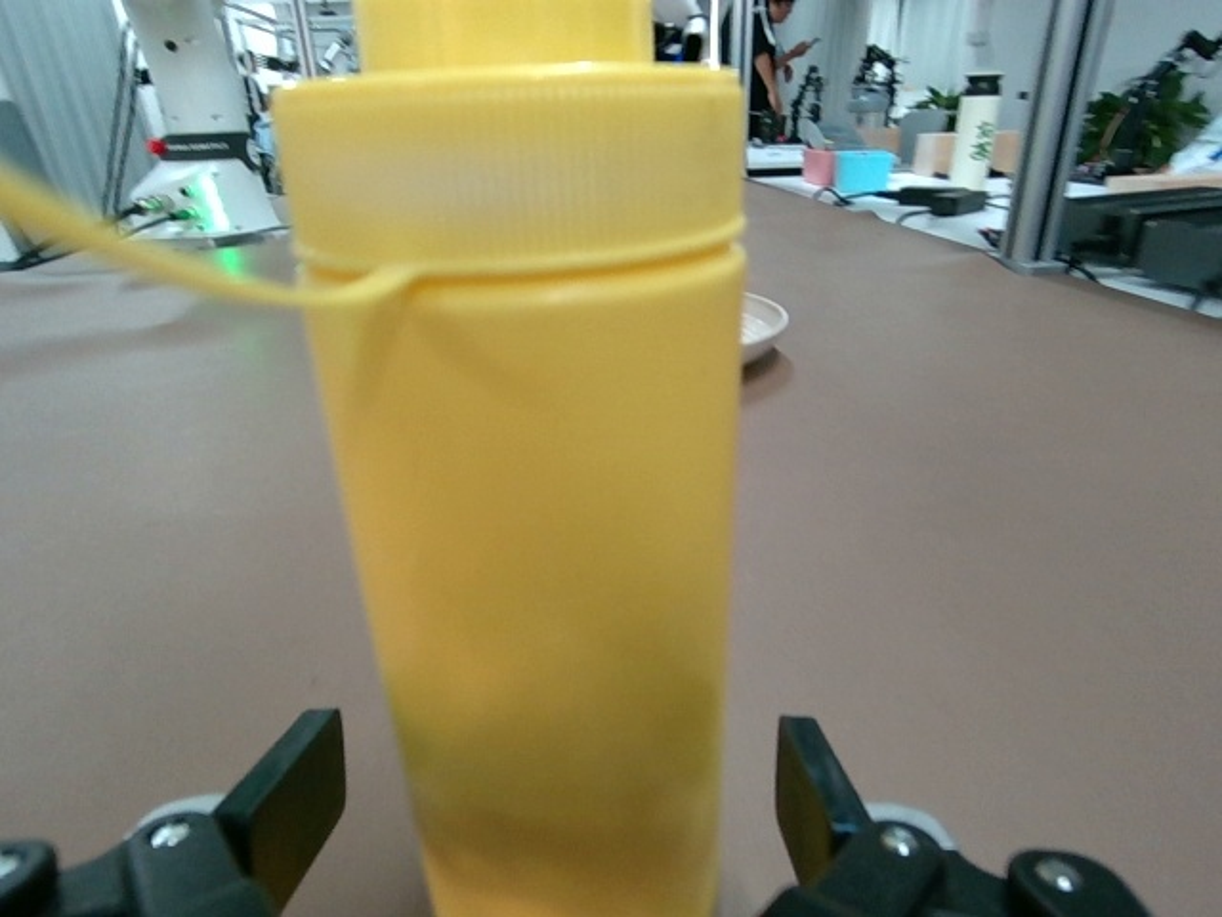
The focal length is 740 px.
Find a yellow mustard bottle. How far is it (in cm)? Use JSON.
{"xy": [531, 409], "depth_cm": 7.7}
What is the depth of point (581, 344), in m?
0.07
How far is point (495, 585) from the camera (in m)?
0.09
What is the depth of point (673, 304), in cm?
7.5
